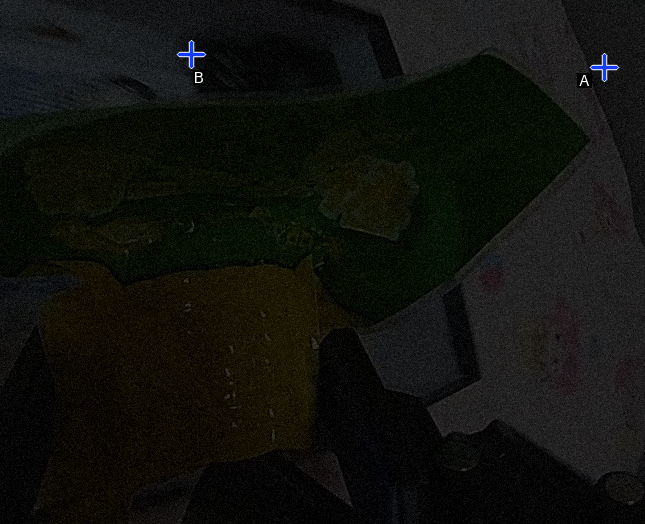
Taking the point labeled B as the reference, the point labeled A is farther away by 35.9 cm.
